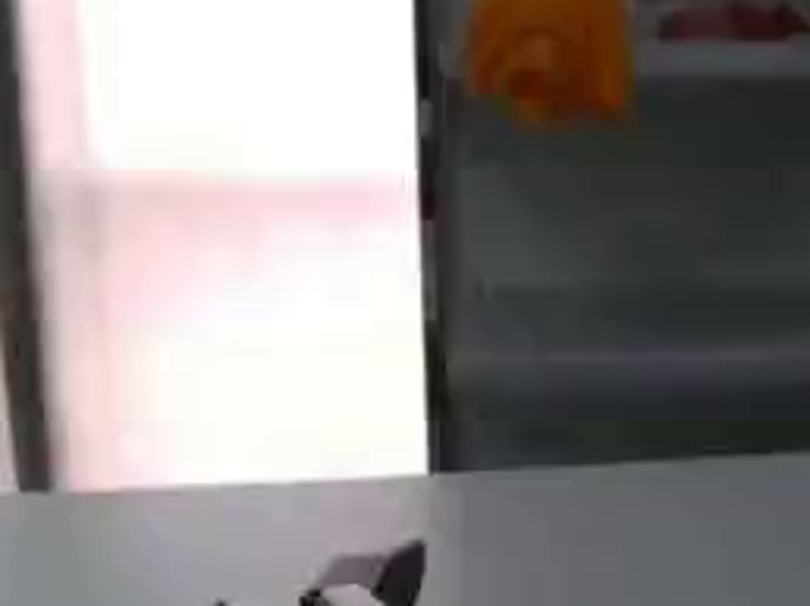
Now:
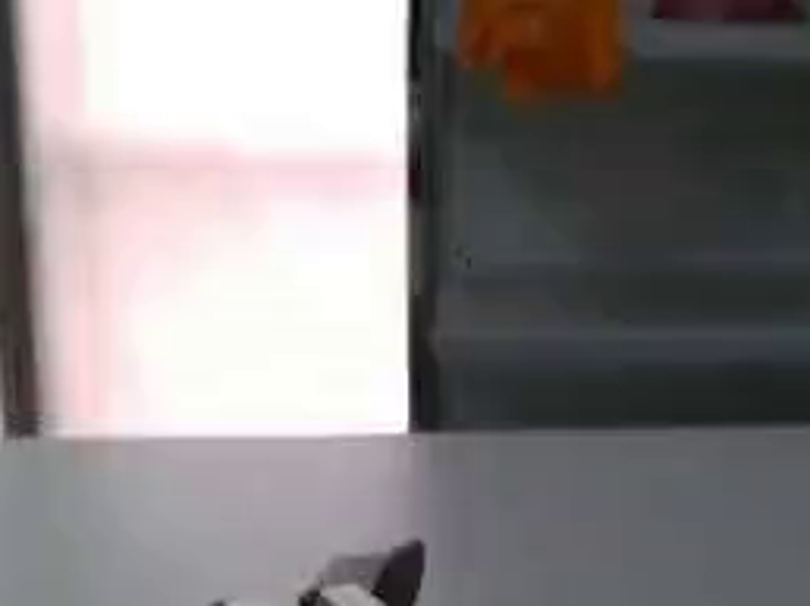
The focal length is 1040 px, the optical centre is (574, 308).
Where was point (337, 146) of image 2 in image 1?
[346, 171]
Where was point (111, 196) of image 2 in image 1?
[118, 232]
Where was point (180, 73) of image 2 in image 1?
[181, 106]
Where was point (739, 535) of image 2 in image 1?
[783, 570]
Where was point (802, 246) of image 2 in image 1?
out of view
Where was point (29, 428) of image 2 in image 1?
[39, 468]
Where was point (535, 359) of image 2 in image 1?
[551, 385]
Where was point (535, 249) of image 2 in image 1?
[544, 272]
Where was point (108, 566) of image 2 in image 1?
out of view
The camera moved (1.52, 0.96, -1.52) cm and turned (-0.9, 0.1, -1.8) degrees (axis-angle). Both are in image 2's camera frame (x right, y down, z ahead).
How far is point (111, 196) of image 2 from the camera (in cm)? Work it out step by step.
Match in image 1: (118, 232)
Lens distortion: small
Corrected for the turn = (118, 232) rotated by (0.9, -0.1, 1.8) degrees = (118, 201)
Disparity in x = 118 − 111 = 7 px, too small to triangulate
Depth ≈ 175.3 cm
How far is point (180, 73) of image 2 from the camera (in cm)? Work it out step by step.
Match in image 1: (181, 106)
Lens distortion: small
Corrected for the turn = (181, 106) rotated by (0.9, -0.1, 1.8) degrees = (184, 77)
Disparity in x = 184 − 180 = 4 px, too small to triangulate
Depth ≈ 172.0 cm
